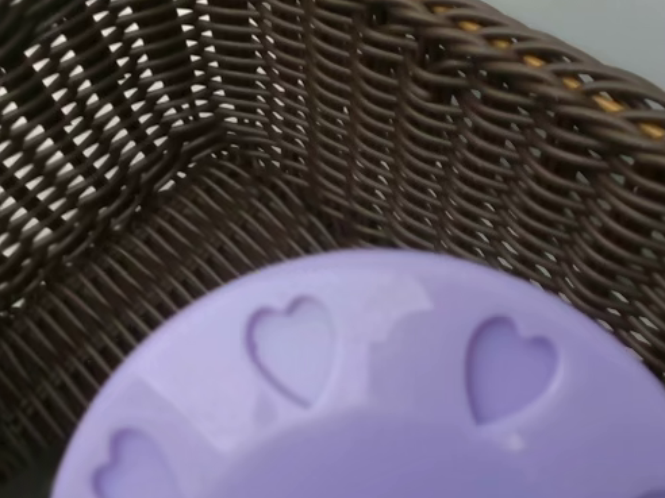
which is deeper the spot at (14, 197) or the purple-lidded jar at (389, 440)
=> The spot at (14, 197).
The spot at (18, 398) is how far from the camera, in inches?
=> 10.1 inches.
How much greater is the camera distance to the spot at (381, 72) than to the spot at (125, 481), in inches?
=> 5.3 inches.
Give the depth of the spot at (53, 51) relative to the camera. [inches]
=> 9.8 inches.
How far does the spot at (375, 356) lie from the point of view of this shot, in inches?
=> 3.4 inches.
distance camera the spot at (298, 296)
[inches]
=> 3.6 inches.
